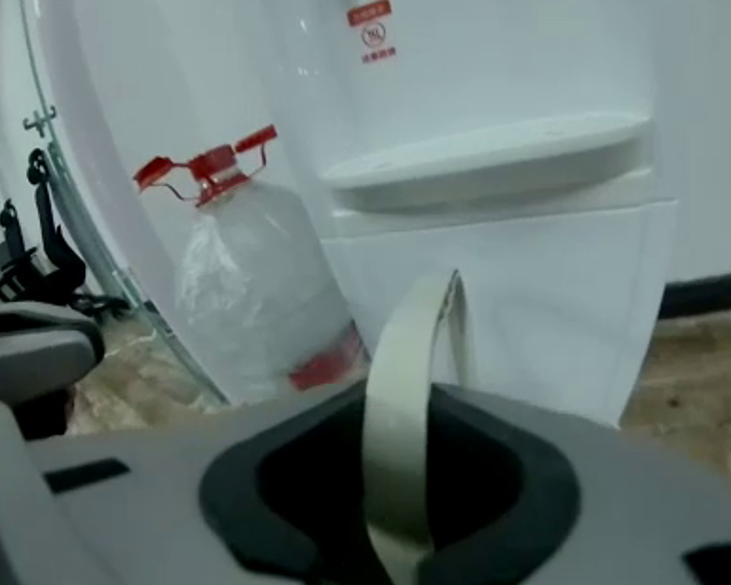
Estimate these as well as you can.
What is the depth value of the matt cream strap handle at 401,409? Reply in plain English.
0.093 m or so.

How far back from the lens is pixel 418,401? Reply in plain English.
Roughly 0.093 m.

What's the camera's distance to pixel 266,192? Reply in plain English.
Maybe 0.347 m.

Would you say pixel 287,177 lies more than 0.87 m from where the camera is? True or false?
False.

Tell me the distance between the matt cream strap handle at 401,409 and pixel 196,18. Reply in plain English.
My estimate is 0.732 m.

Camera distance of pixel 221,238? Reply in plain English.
I'd estimate 0.282 m.

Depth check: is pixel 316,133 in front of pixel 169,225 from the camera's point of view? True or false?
True.

